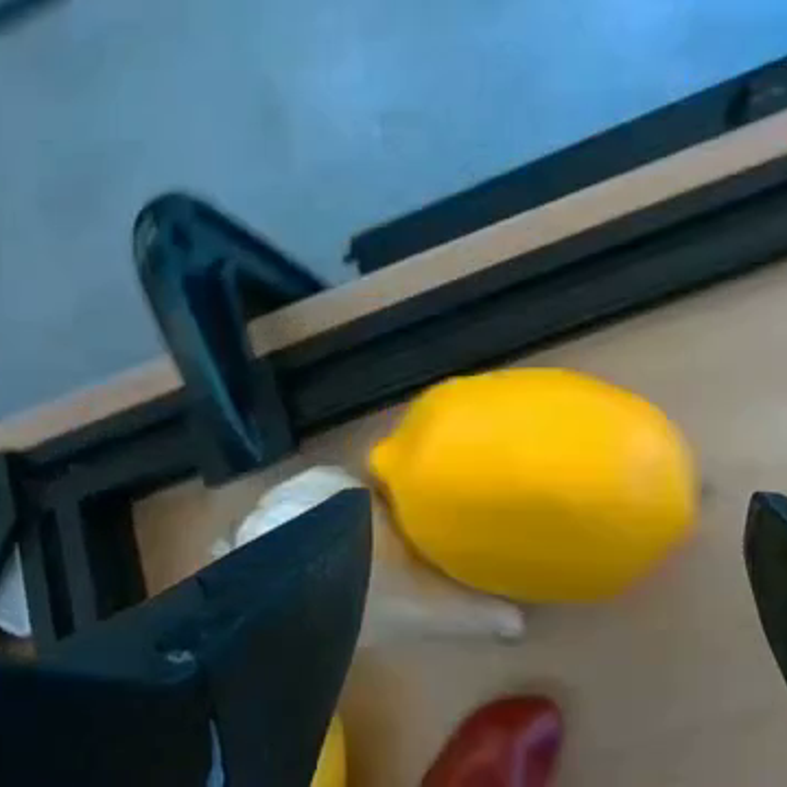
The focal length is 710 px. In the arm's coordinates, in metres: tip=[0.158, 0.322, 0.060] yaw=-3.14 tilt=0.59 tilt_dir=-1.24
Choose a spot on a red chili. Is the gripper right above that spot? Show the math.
Red chili: at (492, 742)
Going straight down, the gripper lands at: (588, 529)
Gap right in the picture ≈ -0.025 m
Gap up in the picture ≈ -0.047 m
Picture right, in the arm's axes = (cos(yaw), sin(yaw)) = (cos(-3.14), sin(-3.14)) = (-1.000, -0.002)
Picture up, in the arm's axes = (-sin(yaw), cos(yaw)) = (0.002, -1.000)
Move = gap right × picture right + gap up × picture up = -0.025 × (-1.000, -0.002) + (-0.047) × (0.002, -1.000) = (0.025, 0.047) m
Goal = tip + move = (0.158, 0.322) + (0.025, 0.047) = (0.183, 0.369) m
Distance to move = √(0.025² + 0.047²) = 0.053 m
Lined up (within 0.02 m)? 0.053 ≥ 0.02, so no
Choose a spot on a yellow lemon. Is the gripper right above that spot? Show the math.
Yellow lemon: at (536, 482)
Going straight down, the gripper lands at: (588, 529)
Gap right in the picture ≈ -0.010 m
Gap up in the picture ≈ 0.010 m
Picture right, in the arm's axes = (cos(yaw), sin(yaw)) = (cos(-3.14), sin(-3.14)) = (-1.000, -0.002)
Picture up, in the arm's axes = (-sin(yaw), cos(yaw)) = (0.002, -1.000)
Move = gap right × picture right + gap up × picture up = -0.010 × (-1.000, -0.002) + 0.010 × (0.002, -1.000) = (0.010, -0.010) m
Goal = tip + move = (0.158, 0.322) + (0.010, -0.010) = (0.168, 0.312) m
Distance to move = √(0.010² + (-0.010)²) = 0.014 m
Lined up (within 0.02 m)? 0.014 < 0.02, so yes
